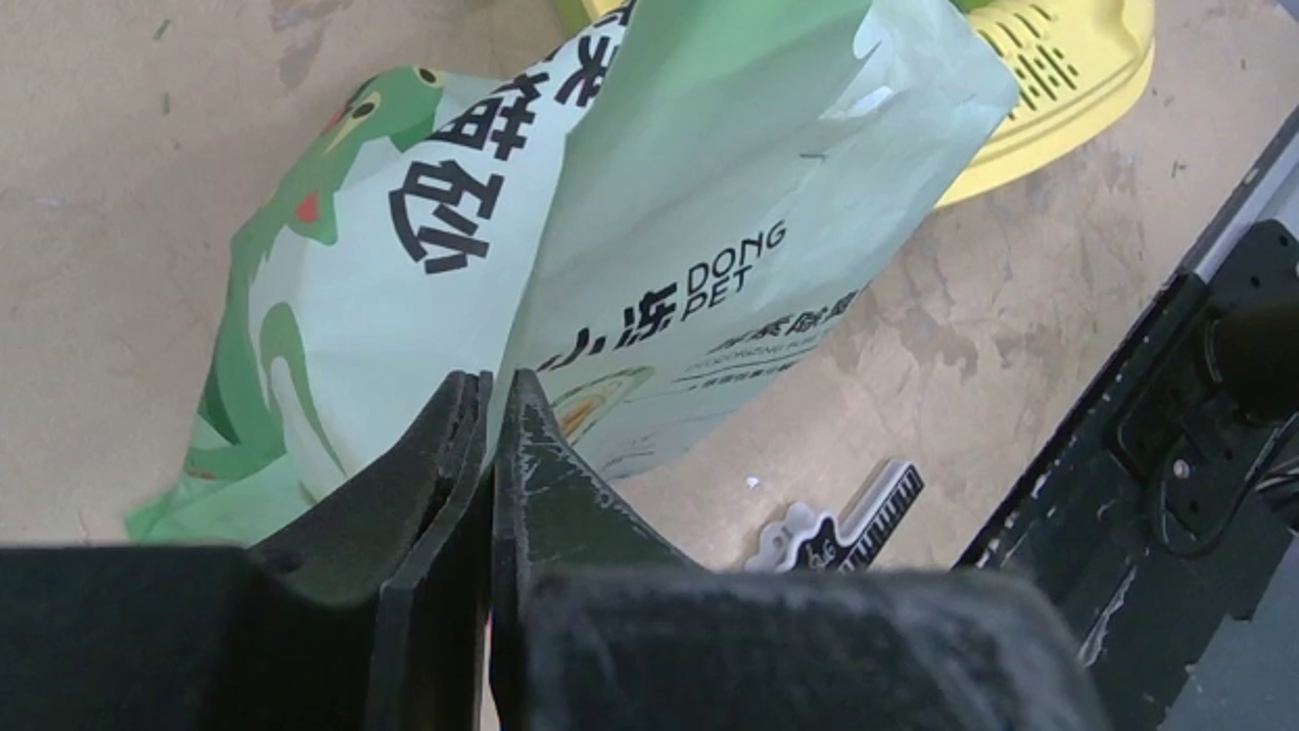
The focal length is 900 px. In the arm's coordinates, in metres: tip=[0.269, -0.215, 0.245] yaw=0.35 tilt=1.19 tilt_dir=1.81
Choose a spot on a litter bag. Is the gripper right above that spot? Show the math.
Litter bag: pixel (619, 220)
Spot straight below the gripper: (371, 490)
Offset right in the image ≈ 0.017 m
Offset up in the image ≈ 0.025 m
Image right, in the arm's axes = (cos(yaw), sin(yaw)) = (cos(0.35), sin(0.35)) = (0.939, 0.343)
Image up, in the arm's axes = (-sin(yaw), cos(yaw)) = (-0.343, 0.939)
Move = offset right * image right + offset up * image up = 0.017 * (0.939, 0.343) + 0.025 * (-0.343, 0.939) = (0.007, 0.029) m
Goal = tip + move = (0.269, -0.215) + (0.007, 0.029) = (0.276, -0.186) m
Length of the move = sqrt(0.007^2 + 0.029^2) = 0.030 m
Lined up (within 0.02 m)? 0.030 >= 0.02, so no
